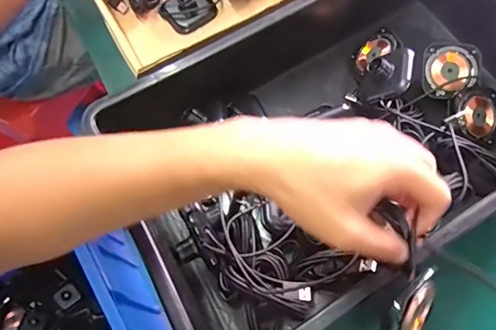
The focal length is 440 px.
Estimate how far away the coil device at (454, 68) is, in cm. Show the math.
Opposite edges: (422, 72), (479, 72)
Actual size: about 6.0 cm
Apparent size = 479 - 422 = 57 px
Distance = focal length * actual size / apparent size = 440 * 6.0 / 57 = 46.3 cm
